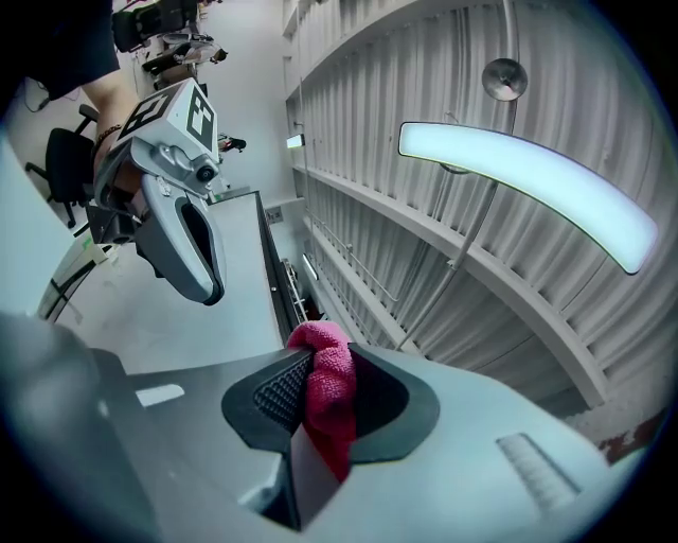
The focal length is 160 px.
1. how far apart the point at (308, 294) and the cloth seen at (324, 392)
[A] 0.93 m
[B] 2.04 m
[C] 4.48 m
C
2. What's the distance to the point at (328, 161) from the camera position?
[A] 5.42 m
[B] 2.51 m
B
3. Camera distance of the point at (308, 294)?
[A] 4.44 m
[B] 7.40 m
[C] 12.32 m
A
